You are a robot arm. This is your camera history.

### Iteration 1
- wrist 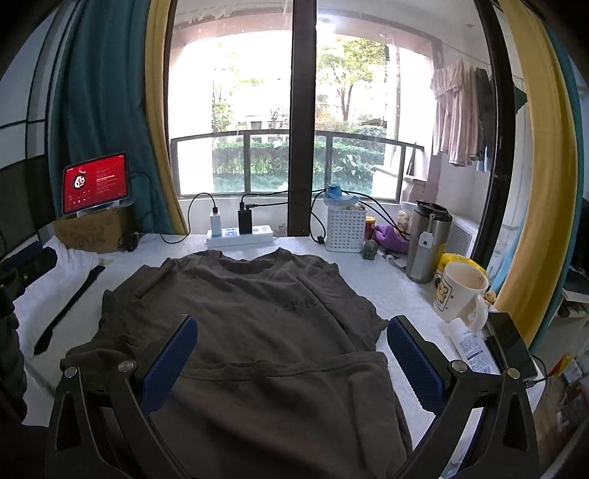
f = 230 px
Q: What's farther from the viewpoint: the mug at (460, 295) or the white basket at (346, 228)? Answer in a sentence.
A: The white basket is further.
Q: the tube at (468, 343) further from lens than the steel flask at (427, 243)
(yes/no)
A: no
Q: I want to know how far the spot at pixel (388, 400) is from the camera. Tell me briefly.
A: Maybe 19.8 centimetres.
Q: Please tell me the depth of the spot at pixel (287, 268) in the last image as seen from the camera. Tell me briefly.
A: Roughly 48.1 centimetres.

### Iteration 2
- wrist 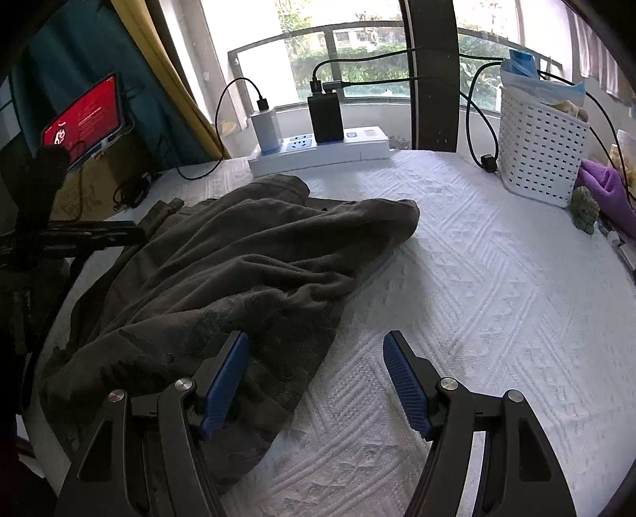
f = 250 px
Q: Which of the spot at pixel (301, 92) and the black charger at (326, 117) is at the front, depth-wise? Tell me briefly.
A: The black charger at (326, 117), by the look of it.
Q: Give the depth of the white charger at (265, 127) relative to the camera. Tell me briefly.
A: Close to 27.8 centimetres.
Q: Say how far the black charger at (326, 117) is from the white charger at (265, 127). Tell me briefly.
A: 8.2 centimetres or so.
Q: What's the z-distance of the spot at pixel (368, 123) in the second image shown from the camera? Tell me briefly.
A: Depth: 138.9 centimetres.
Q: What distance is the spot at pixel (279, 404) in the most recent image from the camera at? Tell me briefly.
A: 11.6 centimetres or so.

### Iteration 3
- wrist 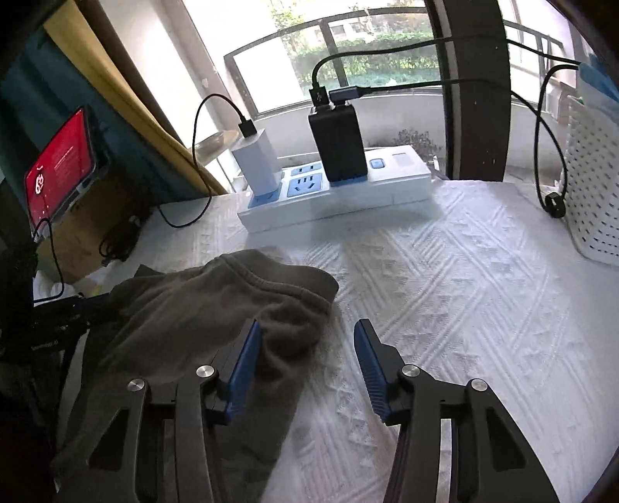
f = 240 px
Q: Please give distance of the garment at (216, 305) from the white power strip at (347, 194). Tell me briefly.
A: 13.8 centimetres or so.
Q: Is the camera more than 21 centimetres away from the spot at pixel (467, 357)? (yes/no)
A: no
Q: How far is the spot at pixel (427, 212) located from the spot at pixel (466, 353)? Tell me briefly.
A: roughly 12.3 centimetres

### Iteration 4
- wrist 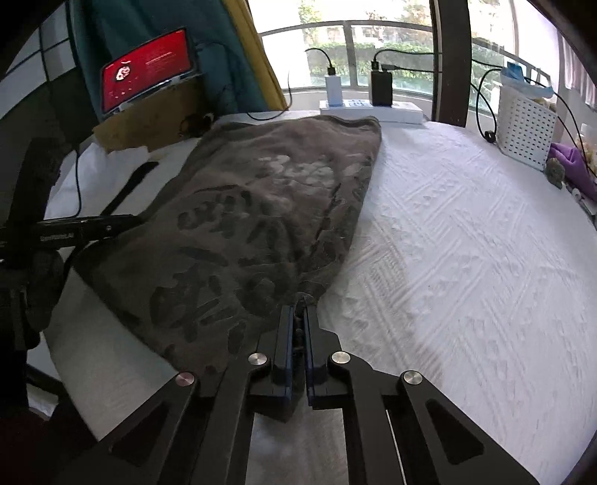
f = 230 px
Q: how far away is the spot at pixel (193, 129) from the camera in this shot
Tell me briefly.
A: Roughly 39.6 centimetres from the viewpoint.
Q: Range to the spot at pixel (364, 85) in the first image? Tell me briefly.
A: Around 170.6 centimetres.
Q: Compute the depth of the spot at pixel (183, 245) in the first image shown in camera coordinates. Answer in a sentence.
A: It's about 60.1 centimetres away.
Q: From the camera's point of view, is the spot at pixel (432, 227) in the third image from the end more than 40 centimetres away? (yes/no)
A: no
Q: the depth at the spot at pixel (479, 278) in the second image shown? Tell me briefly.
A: Roughly 14.8 centimetres from the viewpoint.
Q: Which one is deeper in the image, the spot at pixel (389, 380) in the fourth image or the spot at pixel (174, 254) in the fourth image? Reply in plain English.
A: The spot at pixel (174, 254) in the fourth image, by depth.
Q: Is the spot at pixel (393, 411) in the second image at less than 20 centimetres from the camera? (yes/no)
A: yes
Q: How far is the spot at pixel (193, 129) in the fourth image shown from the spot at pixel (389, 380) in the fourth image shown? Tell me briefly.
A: ~51.5 centimetres
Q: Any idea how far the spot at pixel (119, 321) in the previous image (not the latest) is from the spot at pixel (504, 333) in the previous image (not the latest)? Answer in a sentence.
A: They're about 31.5 centimetres apart.
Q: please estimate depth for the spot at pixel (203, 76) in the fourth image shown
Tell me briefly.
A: 39.2 centimetres.
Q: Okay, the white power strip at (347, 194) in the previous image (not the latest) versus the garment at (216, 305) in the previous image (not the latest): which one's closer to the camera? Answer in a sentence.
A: The garment is nearer.
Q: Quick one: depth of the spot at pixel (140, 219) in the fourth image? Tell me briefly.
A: 19.5 centimetres or so.
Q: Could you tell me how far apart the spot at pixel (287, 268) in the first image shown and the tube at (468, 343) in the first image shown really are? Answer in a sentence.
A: They're about 37.6 centimetres apart.
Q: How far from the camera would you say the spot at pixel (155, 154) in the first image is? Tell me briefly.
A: Around 50.2 centimetres.
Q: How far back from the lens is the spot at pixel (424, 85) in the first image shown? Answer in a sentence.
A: The depth is 141.7 centimetres.
